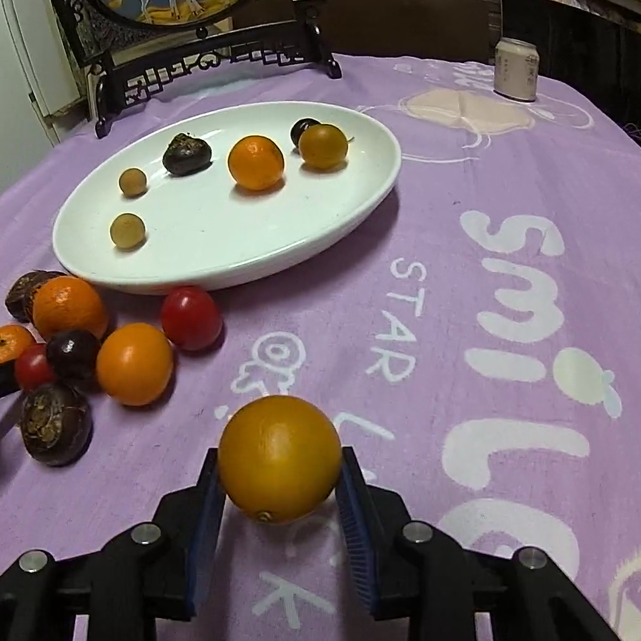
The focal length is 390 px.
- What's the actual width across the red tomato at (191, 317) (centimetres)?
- That'd be about 2.7 centimetres.
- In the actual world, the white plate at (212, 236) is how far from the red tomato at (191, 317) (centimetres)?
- Close to 8.8 centimetres.
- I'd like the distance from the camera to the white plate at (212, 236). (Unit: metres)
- Depth: 0.238 metres.
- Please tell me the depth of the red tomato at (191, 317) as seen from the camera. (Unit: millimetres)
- I'd estimate 173 millimetres.
